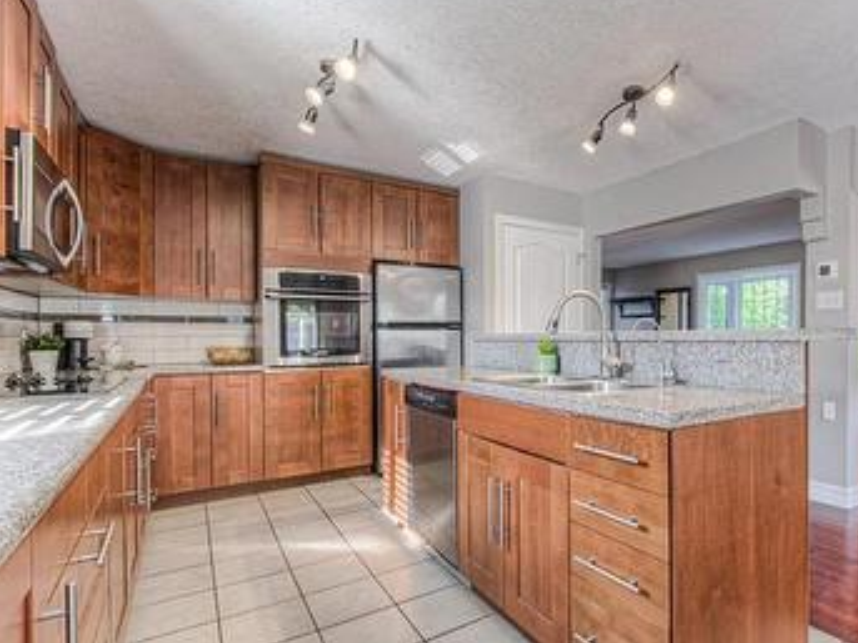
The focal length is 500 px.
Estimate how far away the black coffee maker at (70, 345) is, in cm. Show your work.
Edge pixels: (70, 320), (70, 376)
Actual size ≈ 30.3 cm
Apparent size = 376 - 320 = 56 px
Distance = focal length × actual size / apparent size = 500 × 30.3 / 56 = 270.5 cm
